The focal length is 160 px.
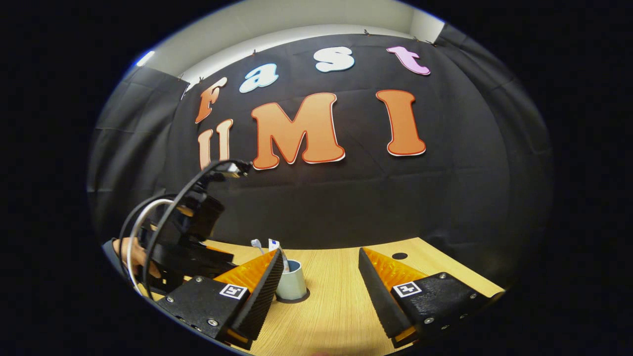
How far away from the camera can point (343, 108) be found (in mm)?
510

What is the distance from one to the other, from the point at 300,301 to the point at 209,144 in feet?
2.83

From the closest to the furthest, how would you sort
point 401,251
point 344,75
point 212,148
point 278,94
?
1. point 401,251
2. point 344,75
3. point 278,94
4. point 212,148

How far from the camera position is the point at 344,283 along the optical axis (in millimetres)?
317

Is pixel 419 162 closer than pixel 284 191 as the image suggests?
Yes

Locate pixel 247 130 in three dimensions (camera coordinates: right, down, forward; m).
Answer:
(-0.310, -0.257, 0.606)

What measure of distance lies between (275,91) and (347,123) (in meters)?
0.38

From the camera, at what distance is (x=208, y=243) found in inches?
24.71

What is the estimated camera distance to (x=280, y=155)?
57.4 cm

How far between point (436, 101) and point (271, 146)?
719 mm

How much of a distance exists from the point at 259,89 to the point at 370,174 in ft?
2.21

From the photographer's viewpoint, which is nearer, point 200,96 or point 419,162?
point 419,162

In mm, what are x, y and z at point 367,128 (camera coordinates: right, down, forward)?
(169, -213, 497)

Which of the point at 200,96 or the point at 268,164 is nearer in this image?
the point at 268,164

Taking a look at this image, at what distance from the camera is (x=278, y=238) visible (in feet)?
1.97

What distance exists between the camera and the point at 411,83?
0.44 metres

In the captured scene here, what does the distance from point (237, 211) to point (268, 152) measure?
1.106ft

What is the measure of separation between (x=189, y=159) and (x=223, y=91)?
51.0 cm

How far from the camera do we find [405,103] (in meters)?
0.46

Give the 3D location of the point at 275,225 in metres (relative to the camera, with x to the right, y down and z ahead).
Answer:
(-0.173, 0.194, 0.600)

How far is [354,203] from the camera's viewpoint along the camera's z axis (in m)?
0.53

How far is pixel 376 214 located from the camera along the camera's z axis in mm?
521

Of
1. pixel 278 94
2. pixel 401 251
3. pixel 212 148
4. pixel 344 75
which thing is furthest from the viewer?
pixel 212 148
